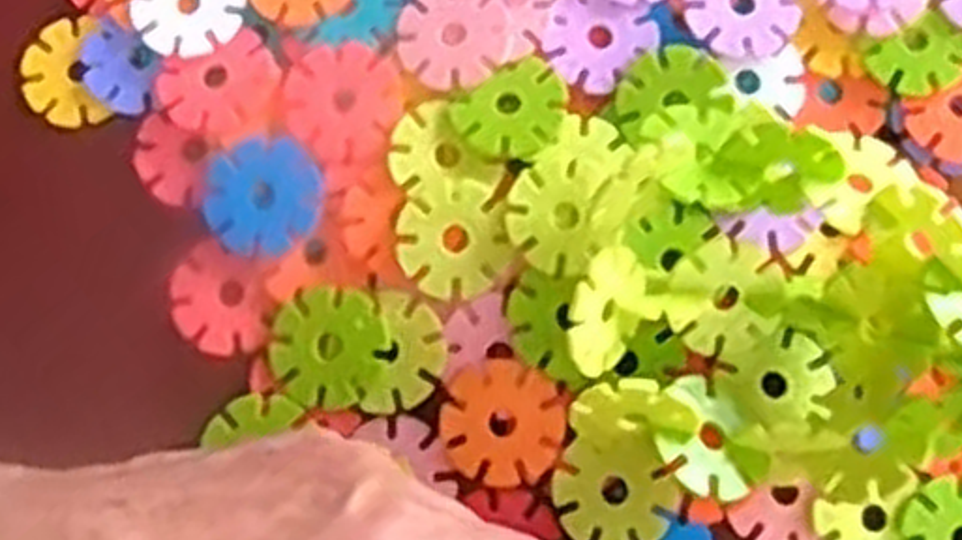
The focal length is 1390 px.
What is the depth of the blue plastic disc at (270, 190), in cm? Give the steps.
Edges: (200, 198), (324, 198)
Actual size ≈ 3.4 cm
Size in pixels = 324 - 200 = 124 px
Depth = focal length · actual size / size in pixels = 1390 · 3.4 / 124 = 38.1 cm
